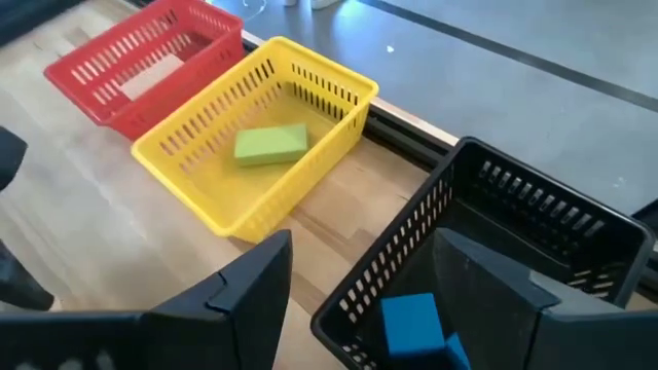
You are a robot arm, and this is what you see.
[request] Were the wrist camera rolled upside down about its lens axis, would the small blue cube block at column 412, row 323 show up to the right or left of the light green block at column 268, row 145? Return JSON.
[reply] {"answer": "left"}
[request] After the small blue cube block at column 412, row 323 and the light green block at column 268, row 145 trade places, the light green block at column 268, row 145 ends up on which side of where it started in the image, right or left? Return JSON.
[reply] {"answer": "right"}
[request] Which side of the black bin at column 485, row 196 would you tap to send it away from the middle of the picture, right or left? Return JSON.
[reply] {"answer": "left"}
